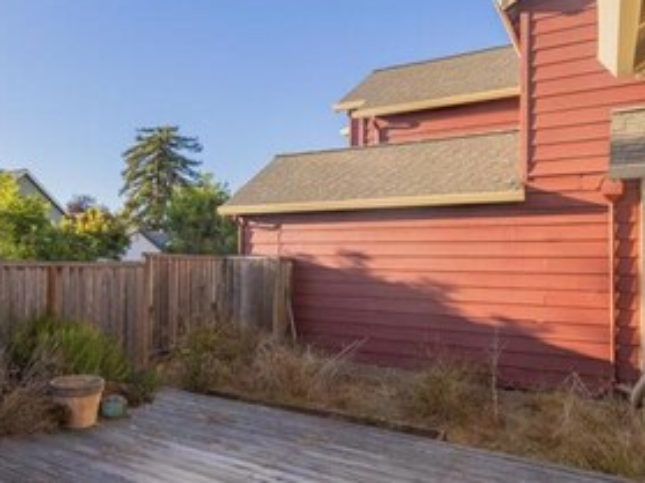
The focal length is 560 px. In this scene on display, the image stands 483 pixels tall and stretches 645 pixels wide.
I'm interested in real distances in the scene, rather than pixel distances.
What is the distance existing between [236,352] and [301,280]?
2.19 metres

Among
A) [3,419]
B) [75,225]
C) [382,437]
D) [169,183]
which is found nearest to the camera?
[3,419]

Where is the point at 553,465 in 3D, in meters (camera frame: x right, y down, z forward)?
(1.67, 1.75, 4.88)

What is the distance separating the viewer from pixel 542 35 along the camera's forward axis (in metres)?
7.68

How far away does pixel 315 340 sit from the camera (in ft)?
28.7

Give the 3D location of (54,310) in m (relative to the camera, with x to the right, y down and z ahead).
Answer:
(-3.02, 0.79, 5.66)

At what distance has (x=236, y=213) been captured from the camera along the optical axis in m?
9.25

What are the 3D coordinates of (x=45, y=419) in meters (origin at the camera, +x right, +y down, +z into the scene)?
(-2.47, 1.58, 4.45)

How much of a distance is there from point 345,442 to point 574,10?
5.78 m

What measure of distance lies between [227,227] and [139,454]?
20.2 metres

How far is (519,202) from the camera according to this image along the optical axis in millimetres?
7662

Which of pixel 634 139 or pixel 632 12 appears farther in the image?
pixel 634 139

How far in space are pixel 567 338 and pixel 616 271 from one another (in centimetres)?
93

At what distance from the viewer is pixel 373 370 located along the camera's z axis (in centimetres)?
807

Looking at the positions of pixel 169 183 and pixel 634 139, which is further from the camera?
pixel 169 183

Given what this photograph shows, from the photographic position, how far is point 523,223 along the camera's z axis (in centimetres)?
768

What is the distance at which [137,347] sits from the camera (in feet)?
22.4

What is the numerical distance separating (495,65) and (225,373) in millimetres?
8330

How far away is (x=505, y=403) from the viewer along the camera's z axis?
6.86 meters

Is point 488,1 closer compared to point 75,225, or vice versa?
point 488,1

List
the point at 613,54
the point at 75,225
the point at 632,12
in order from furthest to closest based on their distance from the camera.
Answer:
1. the point at 75,225
2. the point at 613,54
3. the point at 632,12

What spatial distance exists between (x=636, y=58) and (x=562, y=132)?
438 centimetres

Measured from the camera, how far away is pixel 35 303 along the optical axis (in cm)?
554
